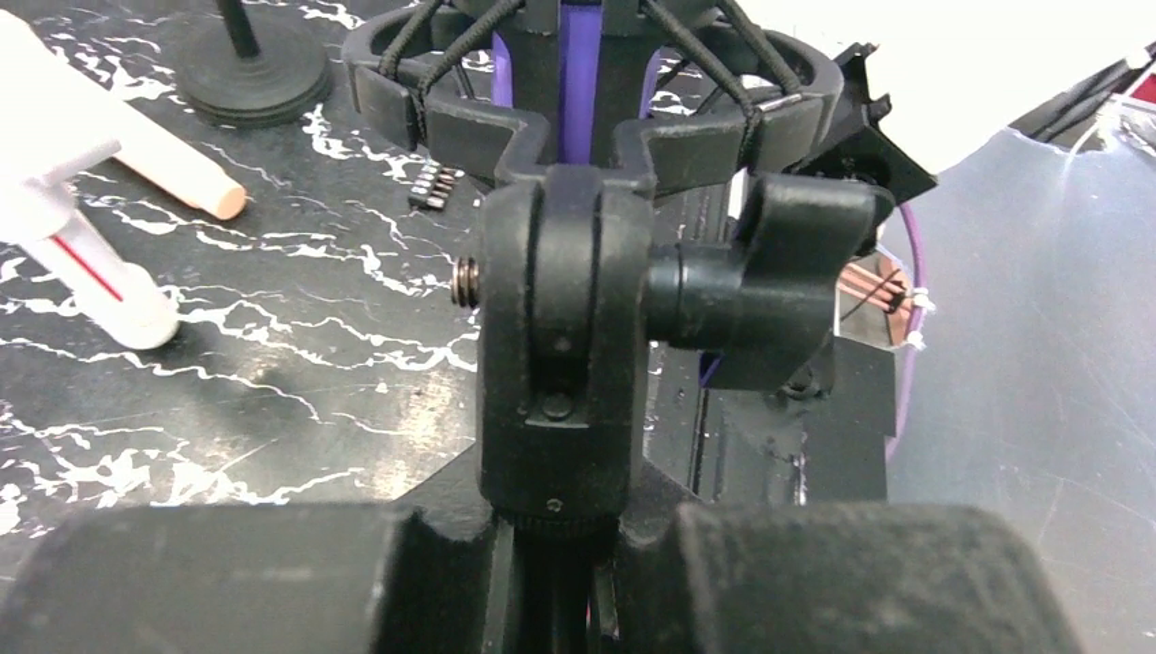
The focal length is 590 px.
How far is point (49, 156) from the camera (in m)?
0.217
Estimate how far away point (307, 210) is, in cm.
39.7
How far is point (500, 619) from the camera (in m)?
0.057
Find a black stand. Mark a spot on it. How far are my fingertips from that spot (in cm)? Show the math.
Where the fingertips would meet: pixel (557, 403), depth ≈ 14.9 cm
Black stand: pixel (251, 82), depth ≈ 41.9 cm
Ahead = object depth − fingertip depth = 41.9 − 14.9 = 27.0 cm
Right of the fingertips ≈ -22.5 cm
Down from the fingertips ≈ -19.8 cm
Straight-line distance = √(ahead² + right² + down²) = √(27.0² + (-22.5)² + (-19.8)²) = 40.3 cm
